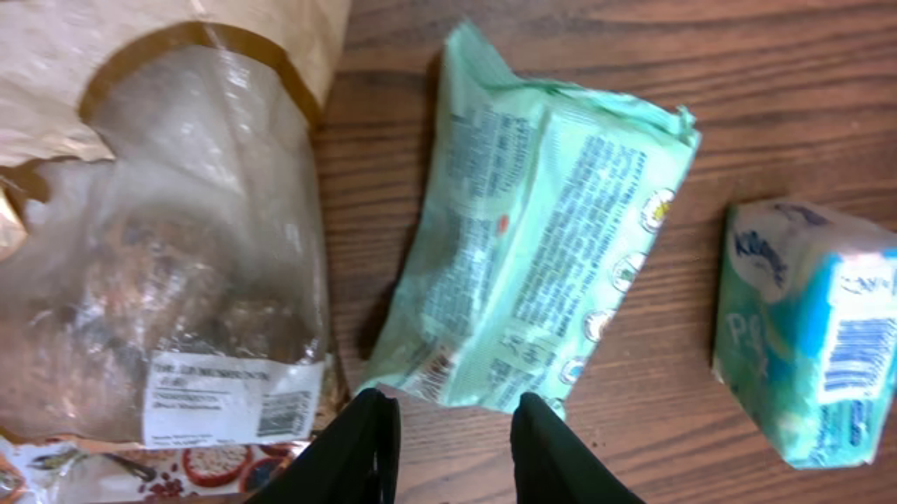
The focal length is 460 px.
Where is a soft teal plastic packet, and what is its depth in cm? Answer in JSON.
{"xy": [562, 158], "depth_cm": 12.1}
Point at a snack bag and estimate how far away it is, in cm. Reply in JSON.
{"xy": [805, 368], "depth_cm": 12.8}
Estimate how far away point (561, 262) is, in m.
0.133
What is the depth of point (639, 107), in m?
0.122
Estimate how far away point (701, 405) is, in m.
0.192
